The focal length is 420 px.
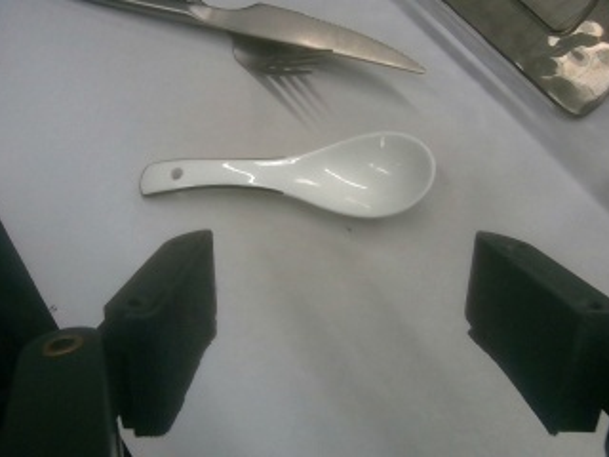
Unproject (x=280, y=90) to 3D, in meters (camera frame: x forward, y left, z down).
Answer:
(0.220, 0.013, -0.073)

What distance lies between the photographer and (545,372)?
74 mm

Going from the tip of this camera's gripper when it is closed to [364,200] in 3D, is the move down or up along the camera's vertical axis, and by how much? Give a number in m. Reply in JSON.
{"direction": "up", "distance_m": 0.020}

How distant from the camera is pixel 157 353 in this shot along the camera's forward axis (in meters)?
0.067

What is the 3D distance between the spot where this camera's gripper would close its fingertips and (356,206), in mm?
83

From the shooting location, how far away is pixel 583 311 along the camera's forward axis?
0.066m

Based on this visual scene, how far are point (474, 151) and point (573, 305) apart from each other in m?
0.161

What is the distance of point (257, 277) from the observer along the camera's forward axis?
0.187 metres

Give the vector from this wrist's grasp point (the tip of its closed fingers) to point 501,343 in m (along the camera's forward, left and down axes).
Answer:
(-0.026, -0.032, 0.017)

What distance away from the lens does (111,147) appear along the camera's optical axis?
0.205 metres

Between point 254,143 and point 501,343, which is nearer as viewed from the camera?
point 501,343

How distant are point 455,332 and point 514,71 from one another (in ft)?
0.493

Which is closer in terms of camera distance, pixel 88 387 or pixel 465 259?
pixel 88 387

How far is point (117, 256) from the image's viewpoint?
0.613ft

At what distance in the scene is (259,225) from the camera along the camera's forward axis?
19.5cm

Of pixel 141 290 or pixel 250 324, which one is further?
pixel 250 324

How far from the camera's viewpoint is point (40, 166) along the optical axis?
20.0 cm

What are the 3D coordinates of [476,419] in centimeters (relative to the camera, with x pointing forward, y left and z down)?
(17.1, -7.2, 8.0)

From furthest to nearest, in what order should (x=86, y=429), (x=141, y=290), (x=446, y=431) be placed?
(x=446, y=431)
(x=141, y=290)
(x=86, y=429)

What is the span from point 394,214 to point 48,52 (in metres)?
0.203

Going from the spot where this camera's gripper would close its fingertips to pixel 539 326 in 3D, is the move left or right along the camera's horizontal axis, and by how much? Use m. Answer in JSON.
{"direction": "right", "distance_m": 0.034}

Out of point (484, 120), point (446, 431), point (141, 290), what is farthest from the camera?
point (484, 120)

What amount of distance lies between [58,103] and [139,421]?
199mm

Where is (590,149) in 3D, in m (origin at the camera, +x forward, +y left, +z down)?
(0.216, -0.151, -0.042)

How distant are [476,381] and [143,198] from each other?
17.1 cm

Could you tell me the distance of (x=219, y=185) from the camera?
196 mm
